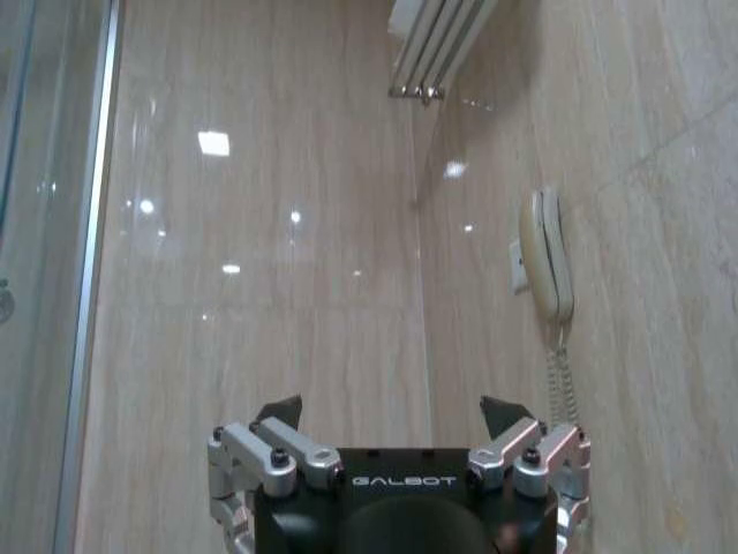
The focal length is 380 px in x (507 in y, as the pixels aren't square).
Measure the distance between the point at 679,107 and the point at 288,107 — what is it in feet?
3.76

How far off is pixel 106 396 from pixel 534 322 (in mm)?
1135

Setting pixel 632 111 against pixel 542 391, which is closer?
pixel 632 111

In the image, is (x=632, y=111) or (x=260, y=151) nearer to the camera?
(x=632, y=111)

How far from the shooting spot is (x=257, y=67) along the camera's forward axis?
4.445 feet

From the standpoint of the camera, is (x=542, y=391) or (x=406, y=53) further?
(x=406, y=53)

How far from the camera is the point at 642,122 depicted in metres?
0.60

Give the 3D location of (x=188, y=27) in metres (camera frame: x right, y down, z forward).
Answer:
(-0.651, -0.662, 1.303)

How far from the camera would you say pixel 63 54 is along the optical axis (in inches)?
45.64

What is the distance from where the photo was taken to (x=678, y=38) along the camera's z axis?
55.7 centimetres

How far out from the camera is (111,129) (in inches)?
45.37

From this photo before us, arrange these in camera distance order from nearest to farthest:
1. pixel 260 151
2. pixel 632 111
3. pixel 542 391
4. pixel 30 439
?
pixel 632 111 → pixel 542 391 → pixel 30 439 → pixel 260 151

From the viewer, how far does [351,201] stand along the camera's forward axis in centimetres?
136.7

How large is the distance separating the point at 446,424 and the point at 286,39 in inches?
46.88

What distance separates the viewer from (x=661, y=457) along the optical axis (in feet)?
1.83

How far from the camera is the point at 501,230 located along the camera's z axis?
0.95 metres

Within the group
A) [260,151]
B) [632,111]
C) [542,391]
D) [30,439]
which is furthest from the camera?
[260,151]

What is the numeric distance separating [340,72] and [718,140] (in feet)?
4.00

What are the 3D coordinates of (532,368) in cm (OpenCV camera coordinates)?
(34.9, 14.8, 82.4)

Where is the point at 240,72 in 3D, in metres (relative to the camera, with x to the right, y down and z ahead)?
(-0.478, -0.554, 1.331)

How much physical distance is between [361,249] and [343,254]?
0.07 meters

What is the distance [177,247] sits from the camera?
116.1cm

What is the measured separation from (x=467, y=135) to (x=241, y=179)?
745mm
